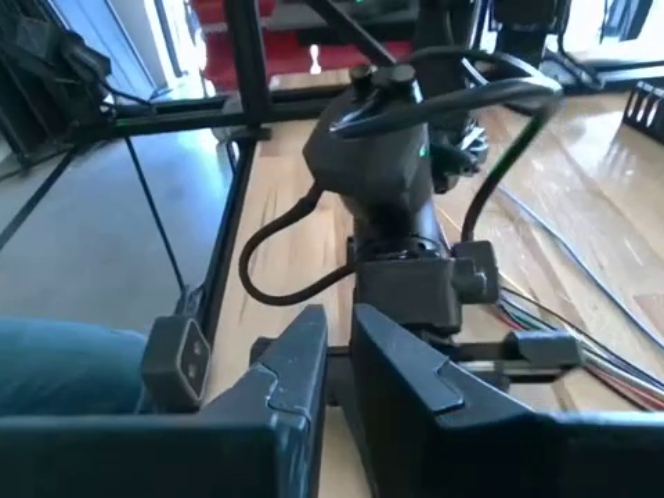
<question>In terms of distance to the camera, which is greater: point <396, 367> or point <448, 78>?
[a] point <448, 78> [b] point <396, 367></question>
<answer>[a] point <448, 78></answer>
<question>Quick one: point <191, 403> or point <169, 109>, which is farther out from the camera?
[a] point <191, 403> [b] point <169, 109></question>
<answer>[b] point <169, 109></answer>
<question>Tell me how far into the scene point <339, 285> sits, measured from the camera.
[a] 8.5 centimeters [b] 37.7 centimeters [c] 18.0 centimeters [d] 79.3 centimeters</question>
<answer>[b] 37.7 centimeters</answer>
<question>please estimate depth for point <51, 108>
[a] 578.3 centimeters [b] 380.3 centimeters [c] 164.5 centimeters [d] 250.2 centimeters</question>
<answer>[d] 250.2 centimeters</answer>
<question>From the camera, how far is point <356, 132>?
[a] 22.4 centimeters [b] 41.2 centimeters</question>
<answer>[a] 22.4 centimeters</answer>
